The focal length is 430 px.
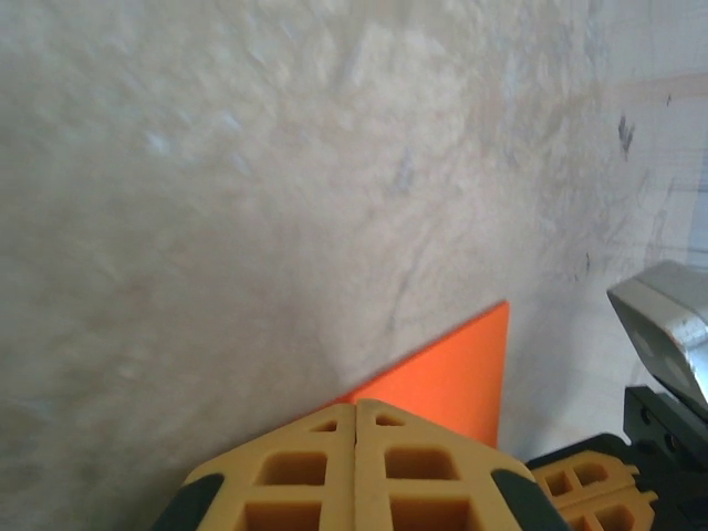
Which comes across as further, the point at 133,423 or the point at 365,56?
the point at 365,56

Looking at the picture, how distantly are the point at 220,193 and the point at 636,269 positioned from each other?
32.0 cm

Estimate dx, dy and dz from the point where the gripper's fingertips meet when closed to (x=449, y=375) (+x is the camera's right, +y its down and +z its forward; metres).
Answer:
(0.029, -0.001, 0.034)

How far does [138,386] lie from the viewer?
62mm

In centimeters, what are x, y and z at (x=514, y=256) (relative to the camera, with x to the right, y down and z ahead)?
(5.7, -0.2, 14.8)

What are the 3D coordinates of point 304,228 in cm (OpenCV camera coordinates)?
(-0.8, -0.6, 7.9)

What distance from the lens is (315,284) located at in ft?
0.27

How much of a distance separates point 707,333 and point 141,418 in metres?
0.14

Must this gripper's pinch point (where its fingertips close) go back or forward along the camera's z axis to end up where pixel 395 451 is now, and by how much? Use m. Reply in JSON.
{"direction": "back", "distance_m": 0.023}

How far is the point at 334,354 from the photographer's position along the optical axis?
90mm

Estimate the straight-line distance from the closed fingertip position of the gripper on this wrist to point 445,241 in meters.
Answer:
0.05

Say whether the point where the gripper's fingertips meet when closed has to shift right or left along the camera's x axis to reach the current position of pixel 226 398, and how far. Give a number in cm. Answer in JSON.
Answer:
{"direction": "left", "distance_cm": 2.2}

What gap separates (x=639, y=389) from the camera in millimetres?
181

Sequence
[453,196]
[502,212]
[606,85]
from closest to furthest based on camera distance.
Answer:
1. [453,196]
2. [502,212]
3. [606,85]

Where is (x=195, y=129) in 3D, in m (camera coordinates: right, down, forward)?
(-0.022, -0.019, 0.062)

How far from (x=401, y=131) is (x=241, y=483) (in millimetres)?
74

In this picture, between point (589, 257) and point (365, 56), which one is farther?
point (589, 257)

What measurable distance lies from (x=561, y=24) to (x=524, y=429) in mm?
157

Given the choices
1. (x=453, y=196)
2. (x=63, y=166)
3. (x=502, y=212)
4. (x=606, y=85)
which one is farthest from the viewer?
(x=606, y=85)

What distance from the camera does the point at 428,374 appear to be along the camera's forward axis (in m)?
0.12

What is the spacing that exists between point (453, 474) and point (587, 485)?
126 mm

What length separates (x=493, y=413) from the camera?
15.7 cm

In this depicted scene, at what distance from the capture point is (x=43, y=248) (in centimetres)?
5.1

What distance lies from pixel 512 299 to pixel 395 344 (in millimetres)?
66

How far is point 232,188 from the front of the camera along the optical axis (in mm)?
68

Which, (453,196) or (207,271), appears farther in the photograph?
(453,196)

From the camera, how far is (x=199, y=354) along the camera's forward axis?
2.67 inches
